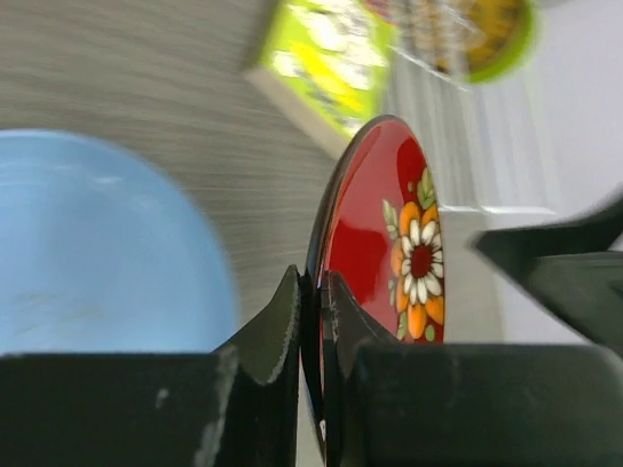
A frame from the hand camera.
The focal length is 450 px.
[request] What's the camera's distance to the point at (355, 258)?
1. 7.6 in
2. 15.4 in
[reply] 1
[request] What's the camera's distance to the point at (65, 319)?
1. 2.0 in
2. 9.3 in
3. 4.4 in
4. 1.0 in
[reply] 2
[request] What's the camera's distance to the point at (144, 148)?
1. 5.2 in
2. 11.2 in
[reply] 2
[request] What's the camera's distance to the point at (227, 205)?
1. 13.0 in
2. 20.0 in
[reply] 1
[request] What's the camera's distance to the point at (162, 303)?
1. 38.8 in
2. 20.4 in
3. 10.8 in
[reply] 3
